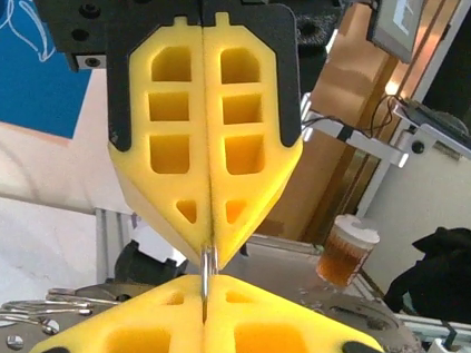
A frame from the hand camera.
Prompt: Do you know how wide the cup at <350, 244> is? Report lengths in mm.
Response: 78 millimetres

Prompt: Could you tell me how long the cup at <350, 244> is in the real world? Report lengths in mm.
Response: 135 millimetres

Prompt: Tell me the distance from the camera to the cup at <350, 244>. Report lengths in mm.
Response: 836 millimetres

